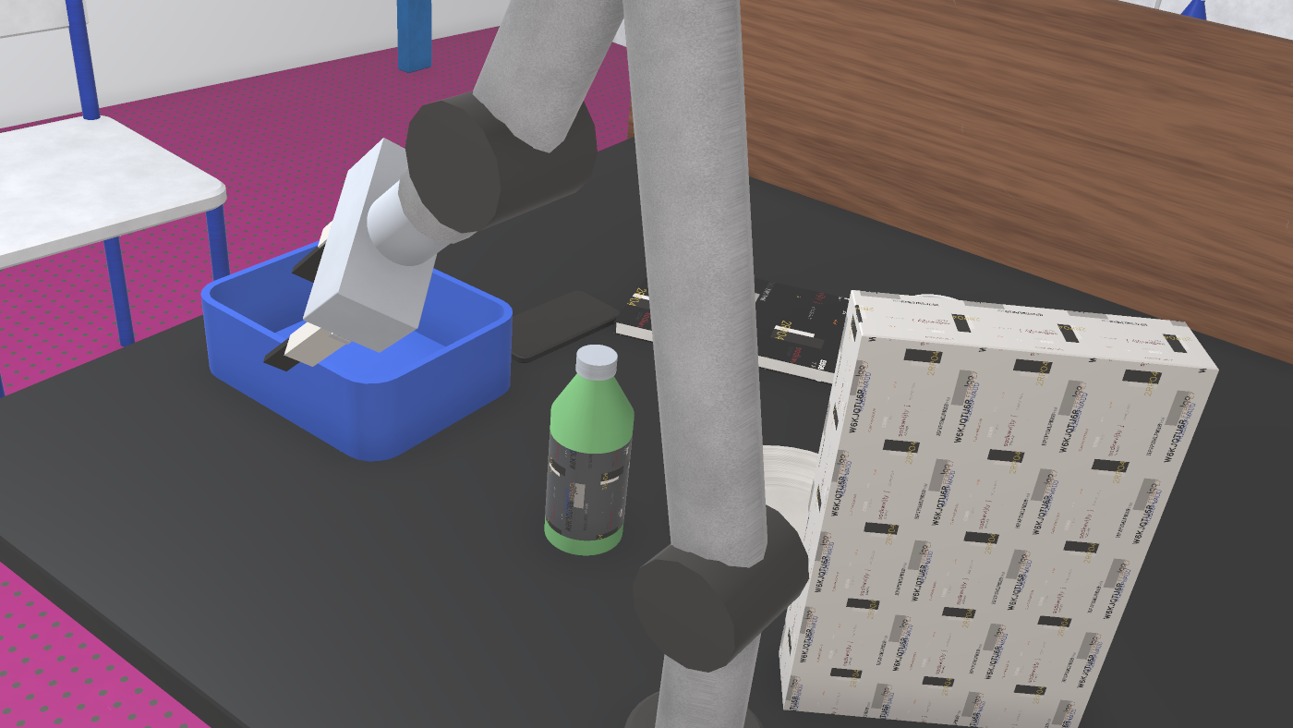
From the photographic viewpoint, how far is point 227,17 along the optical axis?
354.1 centimetres

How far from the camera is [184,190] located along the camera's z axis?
74.14 inches

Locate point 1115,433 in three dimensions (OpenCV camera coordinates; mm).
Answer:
(271, 40, 696)

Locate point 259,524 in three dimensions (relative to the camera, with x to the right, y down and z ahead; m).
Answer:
(-0.302, 0.125, 0.938)

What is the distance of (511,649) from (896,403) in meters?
0.34

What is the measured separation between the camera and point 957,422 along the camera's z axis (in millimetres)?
695

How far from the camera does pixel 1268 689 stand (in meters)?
0.88

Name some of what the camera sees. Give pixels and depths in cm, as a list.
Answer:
- box (984, 507): 72.7 cm
- bin (344, 397): 99.4 cm

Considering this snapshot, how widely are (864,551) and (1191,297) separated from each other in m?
0.79

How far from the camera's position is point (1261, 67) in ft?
4.00

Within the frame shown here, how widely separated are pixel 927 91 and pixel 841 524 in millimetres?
849

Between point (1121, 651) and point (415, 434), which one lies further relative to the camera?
point (415, 434)

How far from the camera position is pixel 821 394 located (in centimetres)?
117.5

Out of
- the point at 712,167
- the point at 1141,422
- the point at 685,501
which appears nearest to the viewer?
the point at 712,167

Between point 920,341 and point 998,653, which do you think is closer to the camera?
point 920,341

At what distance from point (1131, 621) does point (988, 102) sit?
68.9 centimetres

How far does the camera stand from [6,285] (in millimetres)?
2491

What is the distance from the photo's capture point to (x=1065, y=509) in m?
0.72
